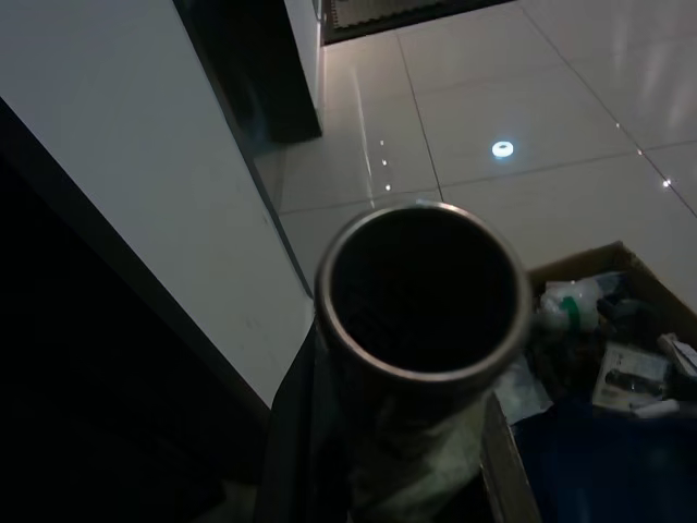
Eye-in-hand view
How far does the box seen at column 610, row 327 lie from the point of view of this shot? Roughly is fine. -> 761 millimeters
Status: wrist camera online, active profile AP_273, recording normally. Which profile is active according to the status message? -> AP_273
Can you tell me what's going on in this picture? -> A dark, open cylindrical object with a metallic rim is seen from above in a dim room, with a cardboard box of assorted items beside it and shiny floor tiles behind.
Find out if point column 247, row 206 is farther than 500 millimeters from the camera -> Yes
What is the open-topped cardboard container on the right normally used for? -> Storing or carrying things
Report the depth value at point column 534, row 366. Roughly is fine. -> 726 millimeters
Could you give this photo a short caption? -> Dark metal-rimmed cylinder above a tiled floor
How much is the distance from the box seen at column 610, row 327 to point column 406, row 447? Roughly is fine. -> 832 millimeters
